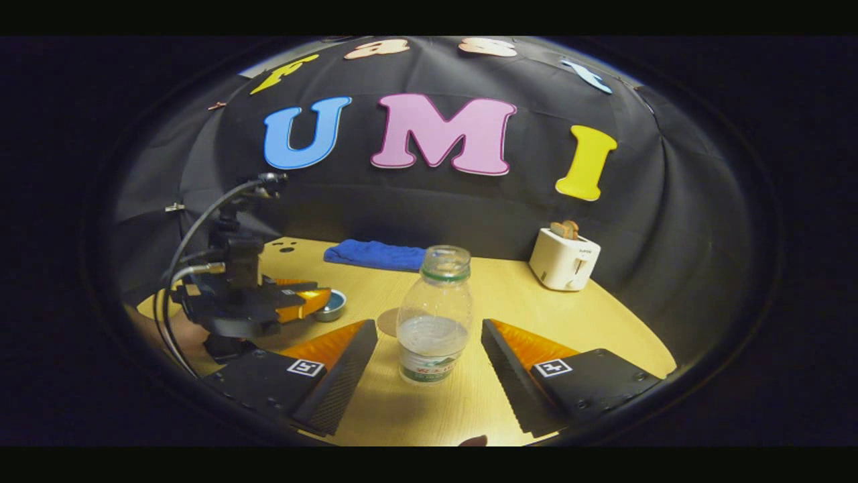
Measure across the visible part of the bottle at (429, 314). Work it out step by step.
Actual span ≈ 5.8 cm
Edge pixels: (398, 313), (471, 317)
Span in pixels = √((471 - 398)² + (317 - 313)²) = 73 px
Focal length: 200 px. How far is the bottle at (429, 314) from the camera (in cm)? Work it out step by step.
Distance = focal length · actual span / span in pixels = 200 · 5.8 / 73 = 15.9 cm
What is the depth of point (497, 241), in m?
0.61
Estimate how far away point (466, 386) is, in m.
0.20
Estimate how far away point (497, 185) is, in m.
0.51
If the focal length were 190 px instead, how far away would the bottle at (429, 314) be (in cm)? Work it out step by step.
Distance = focal length · actual span / span in pixels = 190 · 5.8 / 73 = 15.1 cm
